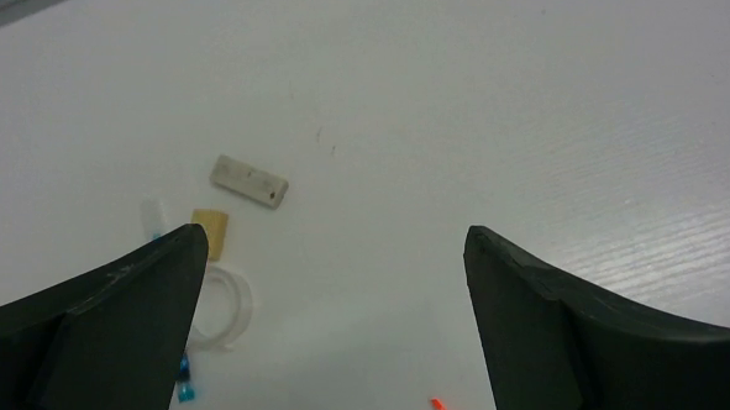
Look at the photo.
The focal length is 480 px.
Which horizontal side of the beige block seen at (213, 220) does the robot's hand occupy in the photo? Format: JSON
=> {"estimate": "right"}
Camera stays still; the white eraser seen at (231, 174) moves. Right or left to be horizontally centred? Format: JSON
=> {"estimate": "right"}
